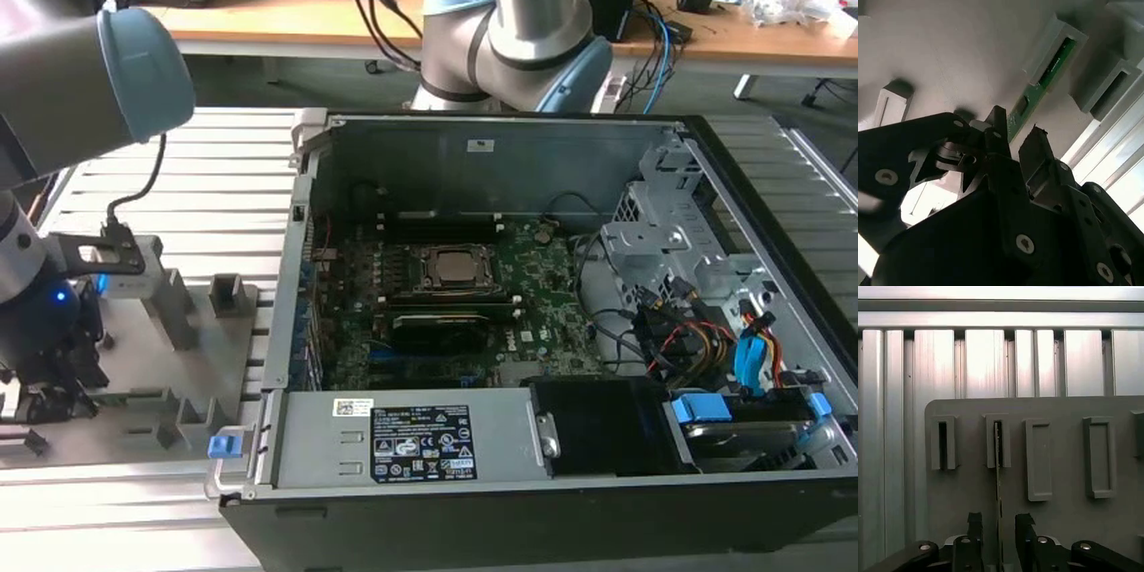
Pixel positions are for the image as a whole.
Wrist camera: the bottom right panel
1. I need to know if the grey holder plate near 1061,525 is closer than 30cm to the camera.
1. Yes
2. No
1
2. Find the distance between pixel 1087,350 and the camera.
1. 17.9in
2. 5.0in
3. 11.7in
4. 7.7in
4
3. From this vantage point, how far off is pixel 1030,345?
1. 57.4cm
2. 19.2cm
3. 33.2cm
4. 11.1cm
2
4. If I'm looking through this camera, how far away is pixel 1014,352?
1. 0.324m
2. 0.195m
2
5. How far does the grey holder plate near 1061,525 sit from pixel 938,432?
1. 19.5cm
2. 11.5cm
2
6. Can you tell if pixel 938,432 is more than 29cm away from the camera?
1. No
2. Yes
1
